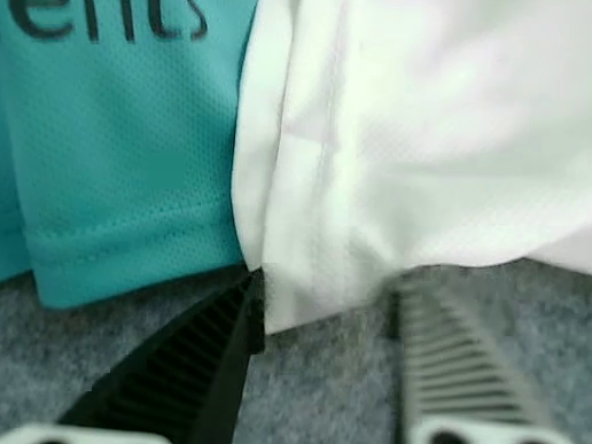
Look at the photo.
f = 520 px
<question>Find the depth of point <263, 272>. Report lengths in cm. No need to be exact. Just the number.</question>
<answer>13</answer>
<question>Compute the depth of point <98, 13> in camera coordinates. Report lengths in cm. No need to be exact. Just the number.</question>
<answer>10</answer>
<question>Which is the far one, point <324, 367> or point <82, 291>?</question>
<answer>point <324, 367></answer>
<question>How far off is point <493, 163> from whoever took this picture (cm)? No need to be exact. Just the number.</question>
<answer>14</answer>
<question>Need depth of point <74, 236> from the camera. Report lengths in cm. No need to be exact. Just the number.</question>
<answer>12</answer>
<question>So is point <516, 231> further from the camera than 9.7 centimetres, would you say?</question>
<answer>yes</answer>
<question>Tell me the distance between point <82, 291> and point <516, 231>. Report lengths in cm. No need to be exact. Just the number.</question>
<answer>11</answer>
